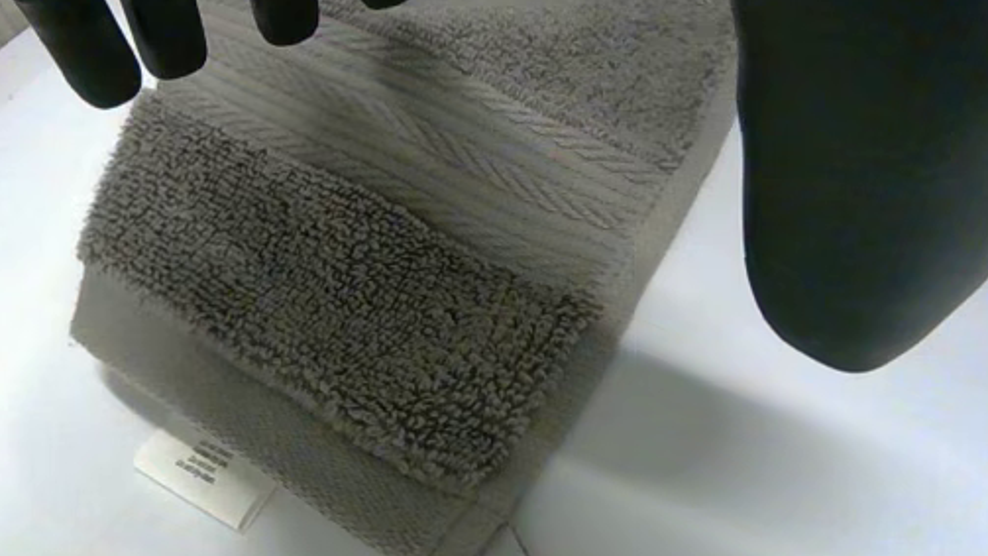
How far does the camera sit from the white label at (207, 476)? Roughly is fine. 7 inches
